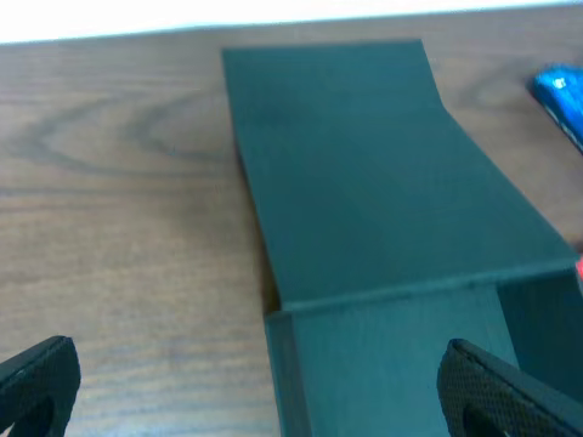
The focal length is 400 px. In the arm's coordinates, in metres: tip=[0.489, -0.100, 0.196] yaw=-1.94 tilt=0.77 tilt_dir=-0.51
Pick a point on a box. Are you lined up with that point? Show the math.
Box: pixel (420, 260)
Going straight down, the gripper lands at: (214, 346)
Gap right in the image ≈ 0.125 m
Gap up in the image ≈ 0.054 m
Image right, in the arm's axes = (cos(yaw), sin(yaw)) = (cos(-1.94), sin(-1.94)) = (-0.361, -0.933)
Image up, in the arm's axes = (-sin(yaw), cos(yaw)) = (0.933, -0.361)
Move = gap right · image right + gap up · image up = 0.125 · (-0.361, -0.933) + 0.054 · (0.933, -0.361) = (0.005, -0.136) m
Goal = tip + move = (0.489, -0.100) + (0.005, -0.136) = (0.494, -0.236) m
Length of the move = √(0.005² + (-0.136)²) = 0.136 m
Lined up (within 0.02 m)? 0.136 ≥ 0.02, so no
